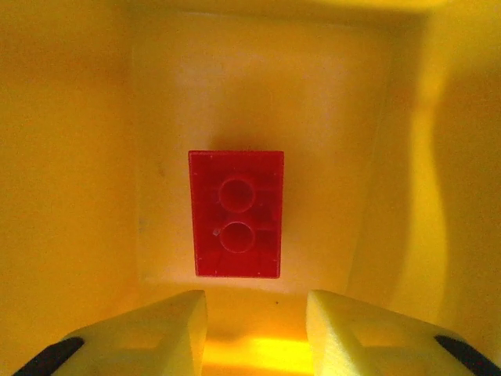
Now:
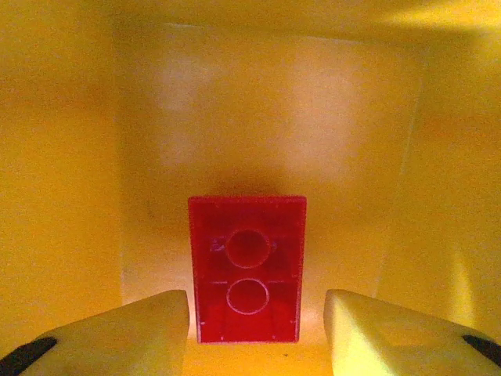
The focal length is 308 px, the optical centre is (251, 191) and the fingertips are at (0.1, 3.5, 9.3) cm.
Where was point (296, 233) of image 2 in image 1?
[276, 181]
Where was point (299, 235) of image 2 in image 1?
[278, 183]
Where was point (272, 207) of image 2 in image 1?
[256, 160]
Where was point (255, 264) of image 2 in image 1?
[243, 209]
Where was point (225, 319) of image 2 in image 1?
[218, 256]
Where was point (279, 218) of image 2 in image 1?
[262, 169]
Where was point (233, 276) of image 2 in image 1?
[225, 219]
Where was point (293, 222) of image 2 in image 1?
[273, 172]
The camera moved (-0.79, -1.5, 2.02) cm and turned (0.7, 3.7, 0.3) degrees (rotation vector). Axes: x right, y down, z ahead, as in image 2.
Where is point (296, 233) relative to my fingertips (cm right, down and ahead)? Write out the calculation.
Match in image 1: (276, 181)
Lens distortion: small
With the camera's turn undone = (276, 181) rotated by (-0.7, -3.7, -0.3) degrees = (256, 185)
Disparity in y = 185 - 233 = -48 px
Pixels from centre = 185 - 191 = -6 px
Depth = (focal length × move down - pixels from centre × move ahead) / disparity = (308 × (-1.5) - (-6) × 2.02) / (-48) = (-462 - (-12.12)) / (-48) = -449.88 / (-48) = 9.4 cm
Right of the camera = (x - centre x) × depth / focal length = (296 - 251) × 9.4 / 308 = 1.4 cm
Down from the camera = (y - centre y) × depth / focal length = (233 - 191) × 9.4 / 308 = 1.3 cm
From the fingertips = (right, down, depth) - fingertips = (1.4, 1.3, 9.4) - (0.1, 3.5, 9.3) = (1.3, -2.2, 0.1) cm
Between the fingers? no
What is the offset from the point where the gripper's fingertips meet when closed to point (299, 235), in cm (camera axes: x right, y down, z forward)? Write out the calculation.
Match in image 1: (278, 183)
Lens distortion: small
With the camera's turn undone = (278, 183) rotated by (-0.7, -3.7, -0.3) degrees = (258, 187)
Disparity in y = 187 - 235 = -48 px
Pixels from centre = 187 - 191 = -4 px
Depth = (focal length × move down - pixels from centre × move ahead) / disparity = (308 × (-1.5) - (-4) × 2.02) / (-48) = (-462 - (-8.08)) / (-48) = -453.92 / (-48) = 9.5 cm
Right of the camera = (x - centre x) × depth / focal length = (299 - 251) × 9.5 / 308 = 1.5 cm
Down from the camera = (y - centre y) × depth / focal length = (235 - 191) × 9.5 / 308 = 1.4 cm
From the fingertips = (right, down, depth) - fingertips = (1.5, 1.4, 9.5) - (0.1, 3.5, 9.3) = (1.4, -2.1, 0.2) cm
Between the fingers? maybe
